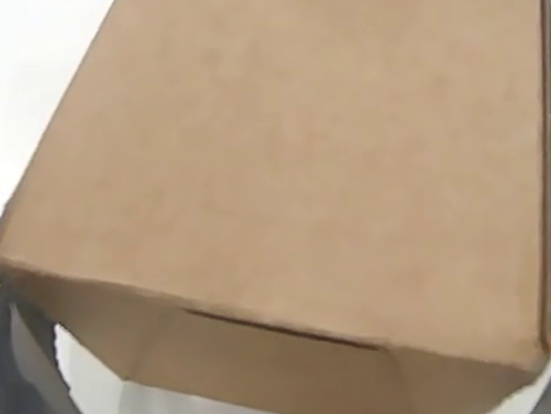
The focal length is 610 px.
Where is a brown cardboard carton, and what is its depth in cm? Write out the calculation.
Pixel: (287, 186)
Edge pixels: (59, 105), (550, 208)
Apparent size = sqrt((550 - 59)**2 + (208 - 105)**2) = 502 px
True size ~ 8.0 cm
Depth = focal length * true size / apparent size = 610 * 8.0 / 502 = 9.7 cm
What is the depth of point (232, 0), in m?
0.113
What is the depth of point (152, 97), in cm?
10.0
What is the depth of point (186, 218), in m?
0.088
